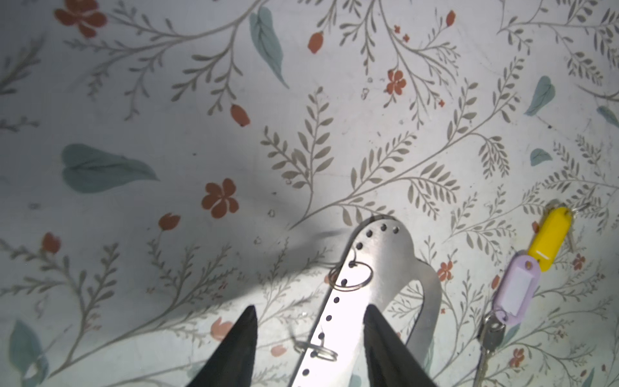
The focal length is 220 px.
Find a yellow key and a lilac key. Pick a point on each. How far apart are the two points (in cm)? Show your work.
Yellow key: at (549, 239), depth ≈ 15.8 cm
Lilac key: at (519, 284), depth ≈ 15.5 cm
Offset in the image plane ≈ 3.8 cm
Depth offset = 15.8 − 15.5 = 0.3 cm
Total distance = √(offset in the image plane² + depth offset²) = √(3.8² + 0.3²) = 3.8 cm
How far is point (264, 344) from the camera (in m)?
0.113
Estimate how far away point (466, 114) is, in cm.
13.4
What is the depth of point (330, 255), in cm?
11.8
